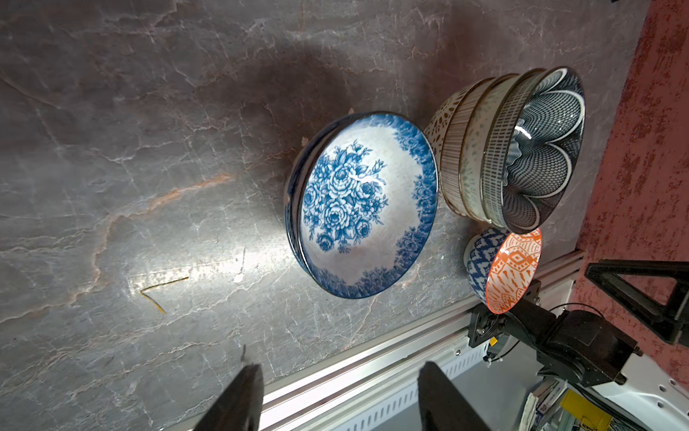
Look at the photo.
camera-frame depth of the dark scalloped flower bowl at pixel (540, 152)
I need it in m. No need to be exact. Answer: Approximately 0.25 metres.
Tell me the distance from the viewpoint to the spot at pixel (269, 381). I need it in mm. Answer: The depth is 255 millimetres.
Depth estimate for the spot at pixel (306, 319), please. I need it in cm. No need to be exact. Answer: Approximately 26 centimetres.
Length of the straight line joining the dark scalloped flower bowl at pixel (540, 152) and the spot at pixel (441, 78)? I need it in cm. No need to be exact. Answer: Close to 11 centimetres.
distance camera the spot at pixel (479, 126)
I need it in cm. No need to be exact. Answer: That's 19 centimetres.
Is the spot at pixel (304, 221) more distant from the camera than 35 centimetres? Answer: No
